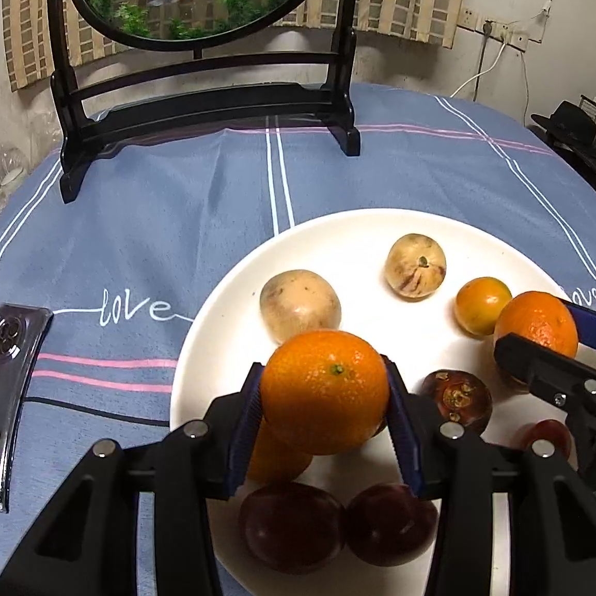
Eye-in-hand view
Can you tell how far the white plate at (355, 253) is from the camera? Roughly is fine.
Looks like 21 cm.
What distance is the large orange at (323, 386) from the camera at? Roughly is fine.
Approximately 9 cm.
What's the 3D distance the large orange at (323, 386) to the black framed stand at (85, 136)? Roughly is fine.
They're about 41 cm apart.
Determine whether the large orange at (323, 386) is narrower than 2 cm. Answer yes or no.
No
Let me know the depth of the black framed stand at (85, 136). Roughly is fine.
Roughly 28 cm.
